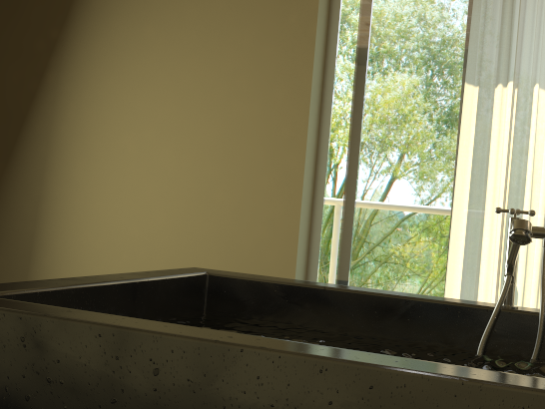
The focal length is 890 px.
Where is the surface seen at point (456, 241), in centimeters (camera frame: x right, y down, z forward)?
(92, 19, 438)

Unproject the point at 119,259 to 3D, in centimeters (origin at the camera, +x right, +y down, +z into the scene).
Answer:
(-89, 32, 524)

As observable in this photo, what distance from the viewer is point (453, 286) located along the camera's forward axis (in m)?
4.38

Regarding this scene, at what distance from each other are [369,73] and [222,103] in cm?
85

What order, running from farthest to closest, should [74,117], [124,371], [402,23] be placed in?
1. [74,117]
2. [402,23]
3. [124,371]

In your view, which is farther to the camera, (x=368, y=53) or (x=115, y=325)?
(x=368, y=53)

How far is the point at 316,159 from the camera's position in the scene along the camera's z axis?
4.92 metres

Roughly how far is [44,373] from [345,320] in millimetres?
990

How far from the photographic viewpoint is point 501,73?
4.31 meters

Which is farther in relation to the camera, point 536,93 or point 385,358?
point 536,93

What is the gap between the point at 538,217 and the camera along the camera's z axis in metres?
4.23

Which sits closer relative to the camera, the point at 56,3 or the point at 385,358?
the point at 385,358

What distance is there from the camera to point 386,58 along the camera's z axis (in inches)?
188

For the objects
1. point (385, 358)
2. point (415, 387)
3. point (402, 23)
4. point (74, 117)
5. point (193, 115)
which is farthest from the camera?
point (74, 117)

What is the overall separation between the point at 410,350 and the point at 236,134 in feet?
9.87

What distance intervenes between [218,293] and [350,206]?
2.45m

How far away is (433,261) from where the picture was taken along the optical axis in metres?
4.64

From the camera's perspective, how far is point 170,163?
5.12 m

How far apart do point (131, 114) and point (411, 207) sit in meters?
1.74

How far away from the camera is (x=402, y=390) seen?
4.09 ft

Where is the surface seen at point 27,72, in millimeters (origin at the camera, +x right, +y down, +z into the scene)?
(-1497, -813, 5557)

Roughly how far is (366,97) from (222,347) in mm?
3589

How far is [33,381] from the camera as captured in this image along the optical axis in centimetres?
151
